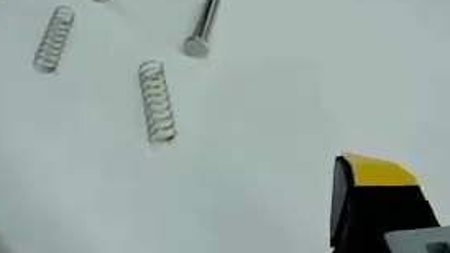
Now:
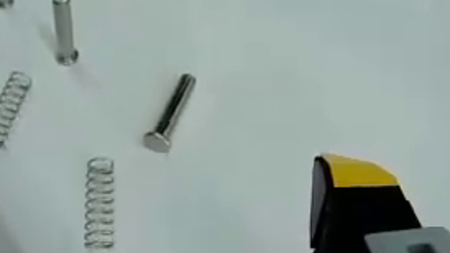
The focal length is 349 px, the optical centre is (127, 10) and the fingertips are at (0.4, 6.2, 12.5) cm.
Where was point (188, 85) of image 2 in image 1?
[213, 2]
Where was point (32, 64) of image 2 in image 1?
[70, 3]
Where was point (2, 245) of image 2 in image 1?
[65, 157]
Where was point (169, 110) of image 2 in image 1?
[203, 20]
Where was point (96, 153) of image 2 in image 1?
[144, 59]
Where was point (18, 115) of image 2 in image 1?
[66, 44]
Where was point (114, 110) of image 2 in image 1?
[150, 31]
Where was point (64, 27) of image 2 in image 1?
out of view
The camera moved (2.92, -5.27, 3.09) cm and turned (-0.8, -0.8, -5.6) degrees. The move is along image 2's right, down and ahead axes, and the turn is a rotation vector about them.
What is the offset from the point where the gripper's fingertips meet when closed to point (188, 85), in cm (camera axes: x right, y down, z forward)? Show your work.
In image 1: (213, 2)
Lens distortion: small
With the camera's turn undone = (213, 2) rotated by (0.8, 0.8, 5.6) degrees = (219, 6)
Shift in y = 6 − 85 = -79 px
Pixels from centre = 6 − 10 = -4 px
Depth = (focal length × move down − pixels from centre × move ahead) / shift = (349 × (-5.27) − (-4) × 3.09) / (-79) = (-1839.23 − (-12.36)) / (-79) = -1826.87 / (-79) = 23.1 cm
Right of the camera ≈ 4.2 cm
Down from the camera ≈ 5.2 cm
Offset = (right, down, depth) − fingertips = (4.2, 5.2, 23.1) − (0.4, 6.2, 12.5) = (3.8, -1.0, 10.6) cm
Would the fingertips close on that exact spot? no
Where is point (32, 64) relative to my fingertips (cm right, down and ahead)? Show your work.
In image 1: (70, 3)
Lens distortion: small
With the camera's turn undone = (70, 3) rotated by (0.8, 0.8, 5.6) degrees = (76, -7)
Shift in y = -7 − 64 = -71 px
Pixels from centre = -7 − 10 = -17 px
Depth = (focal length × move down − pixels from centre × move ahead) / shift = (349 × (-5.27) − (-17) × 3.09) / (-71) = (-1839.23 − (-52.53)) / (-71) = -1786.7 / (-71) = 25.2 cm
Right of the camera ≈ -7.1 cm
Down from the camera ≈ 4.1 cm
Offset = (right, down, depth) − fingertips = (-7.1, 4.1, 25.2) − (0.4, 6.2, 12.5) = (-7.5, -2.1, 12.7) cm
Would the fingertips close on that exact spot? no
